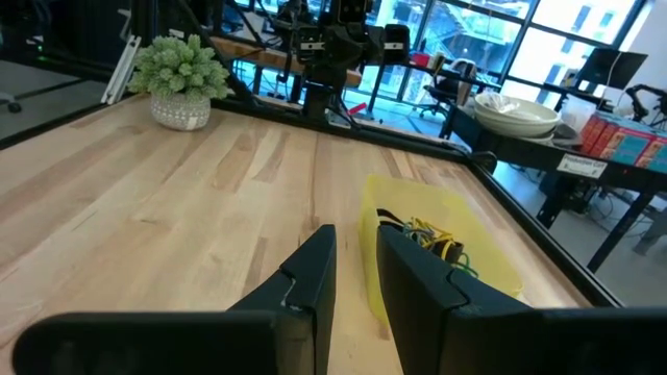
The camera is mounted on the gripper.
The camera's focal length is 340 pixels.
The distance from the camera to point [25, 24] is 66.3cm.
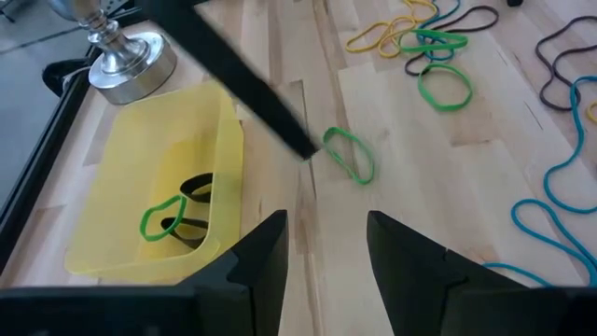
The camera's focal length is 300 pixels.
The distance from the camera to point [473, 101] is 29.8cm.
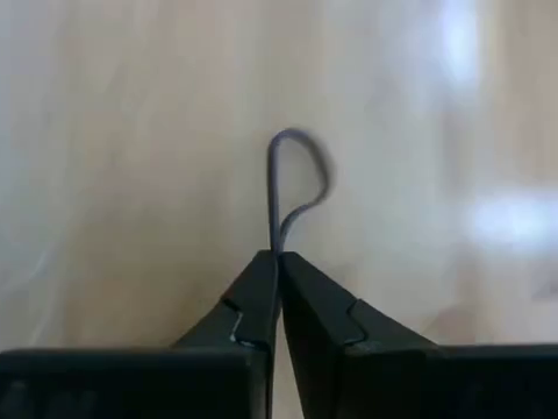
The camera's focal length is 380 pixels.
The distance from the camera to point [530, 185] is 16.6cm.
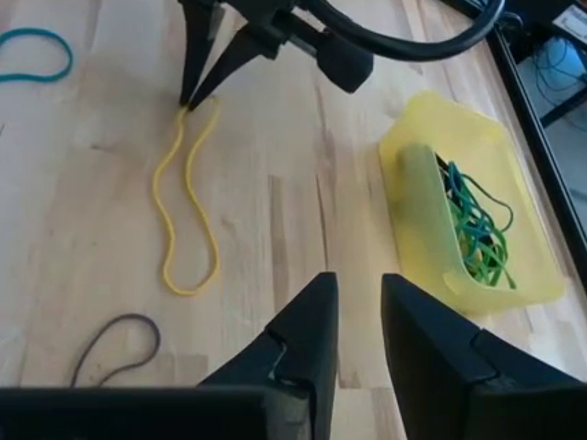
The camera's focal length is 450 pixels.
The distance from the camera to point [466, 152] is 45.0cm.
